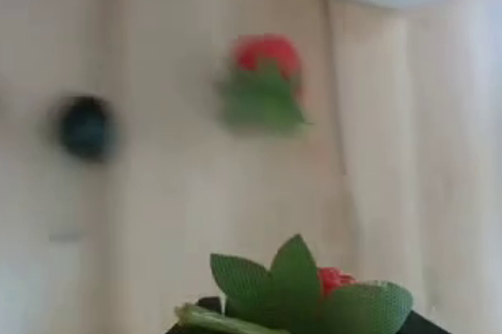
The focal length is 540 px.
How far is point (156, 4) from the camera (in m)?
0.227
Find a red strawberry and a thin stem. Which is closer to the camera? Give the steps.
Red strawberry: at (261, 87), depth ≈ 20.8 cm
Thin stem: at (192, 315), depth ≈ 9.3 cm
Comparison: 9.3 < 20.8
Closer to the camera: thin stem
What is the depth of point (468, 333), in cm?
24.6
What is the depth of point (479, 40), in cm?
26.9
